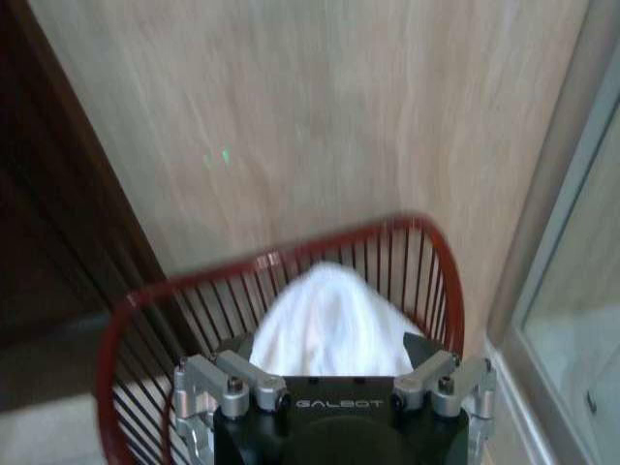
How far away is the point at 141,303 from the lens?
1.272 feet

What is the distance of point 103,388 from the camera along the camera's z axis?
1.030 ft

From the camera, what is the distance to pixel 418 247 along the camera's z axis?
400 millimetres

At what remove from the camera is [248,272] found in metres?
0.402

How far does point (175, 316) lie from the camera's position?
42.8 cm

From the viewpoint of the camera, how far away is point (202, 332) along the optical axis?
45.7 cm

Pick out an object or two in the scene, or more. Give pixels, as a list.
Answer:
- hamper [440,281]
